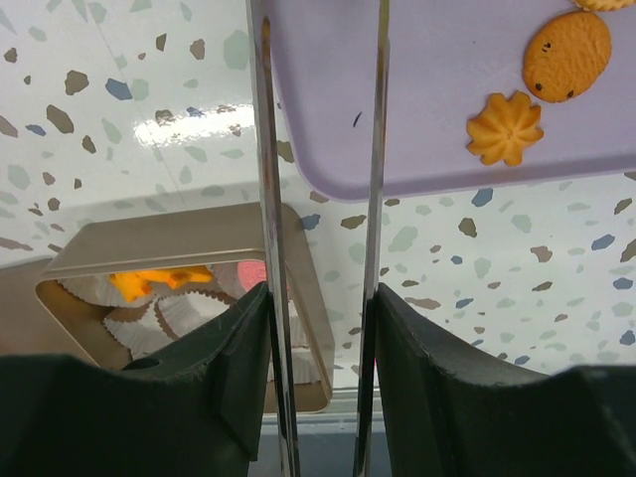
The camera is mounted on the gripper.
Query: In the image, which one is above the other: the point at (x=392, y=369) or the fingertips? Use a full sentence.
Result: The fingertips appear above the point at (x=392, y=369) in the image.
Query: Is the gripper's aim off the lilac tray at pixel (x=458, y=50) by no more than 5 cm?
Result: No
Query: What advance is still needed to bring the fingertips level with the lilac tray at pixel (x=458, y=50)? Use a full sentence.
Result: The along-axis distance from the fingertips to the lilac tray at pixel (x=458, y=50) works out to 128 mm.
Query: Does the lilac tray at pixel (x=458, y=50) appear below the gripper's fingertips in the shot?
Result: No.
